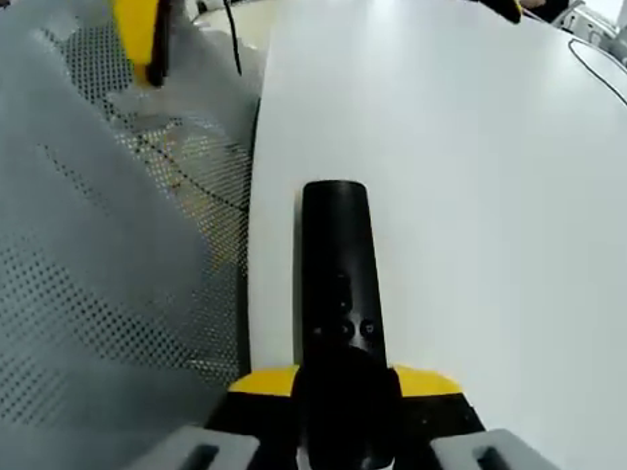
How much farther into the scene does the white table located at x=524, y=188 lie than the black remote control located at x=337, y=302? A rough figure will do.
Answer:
Relative to the black remote control located at x=337, y=302, the white table located at x=524, y=188 is further back by 0.04 m.
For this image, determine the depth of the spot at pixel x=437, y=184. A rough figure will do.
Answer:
The spot at pixel x=437, y=184 sits 0.17 m from the camera.
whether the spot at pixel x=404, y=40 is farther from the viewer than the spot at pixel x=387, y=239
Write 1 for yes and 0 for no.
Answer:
1
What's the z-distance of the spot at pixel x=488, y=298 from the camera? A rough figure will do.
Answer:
The depth of the spot at pixel x=488, y=298 is 0.13 m.
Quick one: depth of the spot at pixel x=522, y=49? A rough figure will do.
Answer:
From where the picture was taken, the spot at pixel x=522, y=49 is about 0.29 m away.
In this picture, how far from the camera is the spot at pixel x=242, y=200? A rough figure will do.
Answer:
Measured from the camera, the spot at pixel x=242, y=200 is 0.18 m away.
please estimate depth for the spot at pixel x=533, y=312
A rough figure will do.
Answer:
The spot at pixel x=533, y=312 has a depth from the camera of 0.12 m.
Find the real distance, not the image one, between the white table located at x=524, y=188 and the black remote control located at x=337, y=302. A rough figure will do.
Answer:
The 3D distance between the white table located at x=524, y=188 and the black remote control located at x=337, y=302 comes to 0.16 m.
